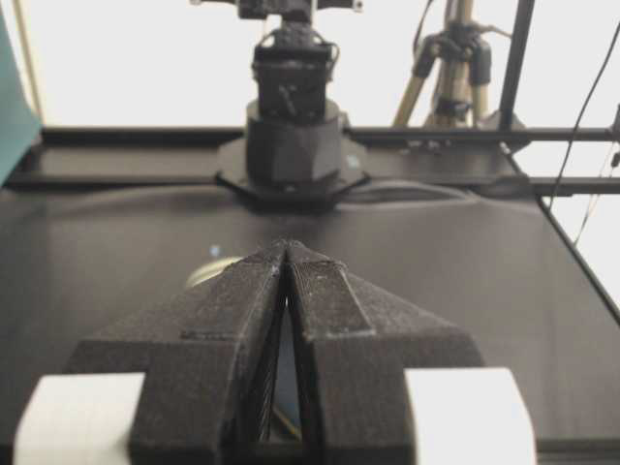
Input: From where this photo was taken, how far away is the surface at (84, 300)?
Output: 23.3 inches
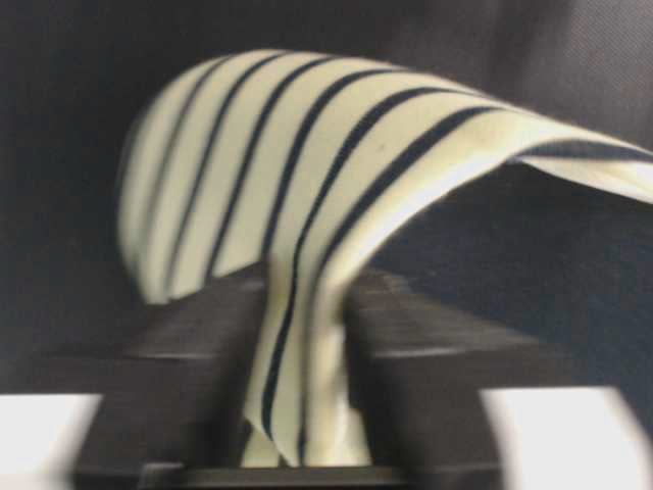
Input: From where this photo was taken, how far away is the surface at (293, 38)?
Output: 9.1 inches
